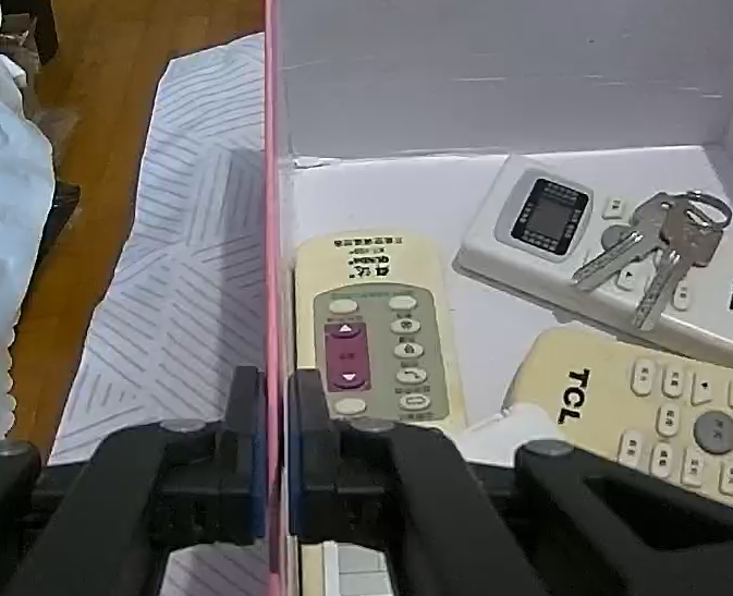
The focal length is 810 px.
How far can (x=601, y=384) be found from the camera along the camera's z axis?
0.260 metres

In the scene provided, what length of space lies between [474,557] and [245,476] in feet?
0.117

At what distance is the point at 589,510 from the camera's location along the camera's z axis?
0.080 metres

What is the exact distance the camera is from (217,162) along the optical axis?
1.126 feet

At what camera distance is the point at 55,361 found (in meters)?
1.139

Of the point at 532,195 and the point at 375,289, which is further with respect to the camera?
the point at 532,195

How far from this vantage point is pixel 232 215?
0.324 metres

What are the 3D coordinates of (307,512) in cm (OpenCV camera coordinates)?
(-0.7, 2.7, 9.8)

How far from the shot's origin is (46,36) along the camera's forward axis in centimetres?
155.5

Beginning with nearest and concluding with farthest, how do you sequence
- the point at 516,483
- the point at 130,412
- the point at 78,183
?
1. the point at 516,483
2. the point at 130,412
3. the point at 78,183

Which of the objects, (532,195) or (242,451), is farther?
(532,195)

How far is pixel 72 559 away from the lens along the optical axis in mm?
69

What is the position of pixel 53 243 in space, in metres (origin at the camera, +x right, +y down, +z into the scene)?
(-0.513, -0.084, 1.267)

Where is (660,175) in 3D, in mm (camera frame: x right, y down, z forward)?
(129, -50, 336)

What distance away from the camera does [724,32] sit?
0.973ft

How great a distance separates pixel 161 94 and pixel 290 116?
91 millimetres

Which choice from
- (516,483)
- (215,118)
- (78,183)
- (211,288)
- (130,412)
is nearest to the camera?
(516,483)

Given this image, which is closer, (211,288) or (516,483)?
(516,483)

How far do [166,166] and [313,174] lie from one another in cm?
6.6

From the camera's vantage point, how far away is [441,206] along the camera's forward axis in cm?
32.3

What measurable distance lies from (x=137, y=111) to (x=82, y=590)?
1.531 meters

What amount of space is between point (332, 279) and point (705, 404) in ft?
0.441

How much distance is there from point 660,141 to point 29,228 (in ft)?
3.214
